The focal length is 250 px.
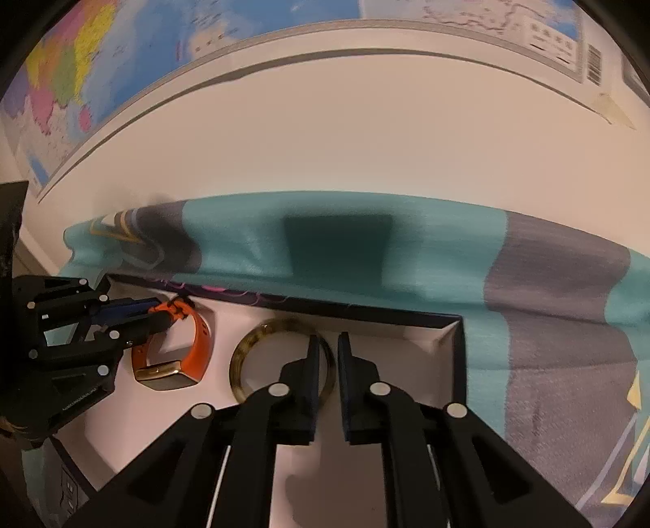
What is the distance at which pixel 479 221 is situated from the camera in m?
0.137

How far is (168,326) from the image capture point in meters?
0.157

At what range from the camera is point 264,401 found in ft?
0.237

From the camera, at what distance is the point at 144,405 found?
0.417 ft

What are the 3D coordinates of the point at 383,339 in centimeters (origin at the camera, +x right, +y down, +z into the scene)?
(3.3, 3.3, 13.7)

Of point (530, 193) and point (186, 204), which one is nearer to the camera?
point (530, 193)

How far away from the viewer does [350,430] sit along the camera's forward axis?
0.066m

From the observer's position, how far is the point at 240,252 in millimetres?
201

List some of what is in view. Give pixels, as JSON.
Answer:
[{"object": "mottled bangle", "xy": [260, 345]}]

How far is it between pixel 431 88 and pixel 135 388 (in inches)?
10.87

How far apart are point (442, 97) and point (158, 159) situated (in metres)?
0.223

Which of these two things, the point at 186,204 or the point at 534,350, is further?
the point at 186,204

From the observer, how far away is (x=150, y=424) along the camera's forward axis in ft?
0.390

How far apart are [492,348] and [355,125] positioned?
15.4 centimetres

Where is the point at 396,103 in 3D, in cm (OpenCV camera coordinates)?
(3.8, -9.8, 10.8)

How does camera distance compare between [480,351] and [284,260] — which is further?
[284,260]

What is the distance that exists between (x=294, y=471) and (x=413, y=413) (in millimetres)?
82

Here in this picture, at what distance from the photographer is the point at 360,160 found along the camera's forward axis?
14.3 cm
